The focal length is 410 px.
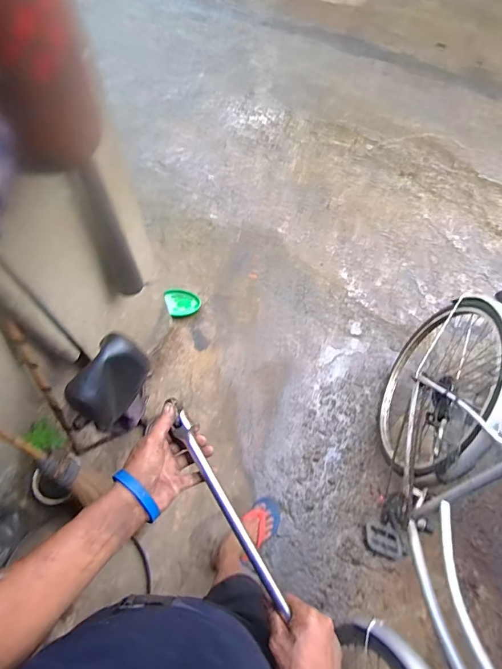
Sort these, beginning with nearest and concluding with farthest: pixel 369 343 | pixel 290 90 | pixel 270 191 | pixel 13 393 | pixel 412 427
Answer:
pixel 13 393 → pixel 412 427 → pixel 369 343 → pixel 270 191 → pixel 290 90

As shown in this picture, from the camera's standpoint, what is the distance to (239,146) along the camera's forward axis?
211.7 cm

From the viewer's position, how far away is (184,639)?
0.361 meters

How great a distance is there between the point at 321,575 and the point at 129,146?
6.816 feet

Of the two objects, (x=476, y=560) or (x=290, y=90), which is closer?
(x=476, y=560)

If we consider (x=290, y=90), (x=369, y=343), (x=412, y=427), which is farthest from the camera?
(x=290, y=90)

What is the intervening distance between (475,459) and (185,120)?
2.131 meters

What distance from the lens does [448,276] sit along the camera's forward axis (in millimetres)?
1783

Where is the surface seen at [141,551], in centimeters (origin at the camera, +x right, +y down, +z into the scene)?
(-33.5, 66.1, 123.7)

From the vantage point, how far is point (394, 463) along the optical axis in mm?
1242

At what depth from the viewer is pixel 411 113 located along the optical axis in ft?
7.121

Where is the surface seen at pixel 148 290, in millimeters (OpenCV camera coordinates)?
(-316, -135, 1254)

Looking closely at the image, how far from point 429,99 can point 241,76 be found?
1.051m

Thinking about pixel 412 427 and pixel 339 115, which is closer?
pixel 412 427

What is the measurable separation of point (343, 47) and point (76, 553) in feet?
9.034

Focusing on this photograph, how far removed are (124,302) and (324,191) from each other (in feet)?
4.107

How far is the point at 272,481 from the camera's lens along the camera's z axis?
54.19 inches

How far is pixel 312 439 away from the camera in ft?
4.736

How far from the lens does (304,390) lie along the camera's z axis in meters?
1.515

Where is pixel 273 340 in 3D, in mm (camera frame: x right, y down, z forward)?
(89, 24, 1605)

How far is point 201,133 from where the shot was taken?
2.187m

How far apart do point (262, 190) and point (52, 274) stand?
1.353 meters

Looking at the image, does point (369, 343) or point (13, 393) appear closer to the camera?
point (13, 393)
